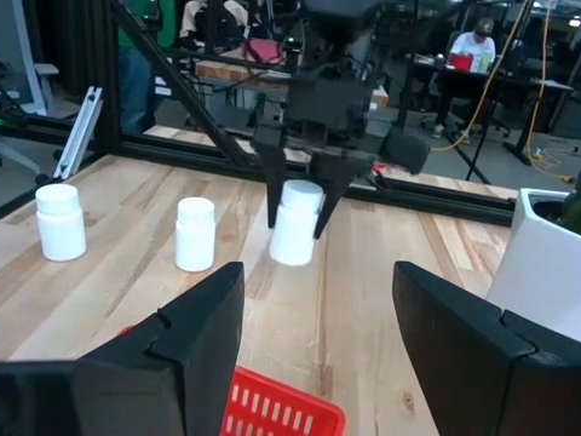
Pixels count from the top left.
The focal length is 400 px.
fingertip distance (the white bottle @ (59, 211)): 14 inches
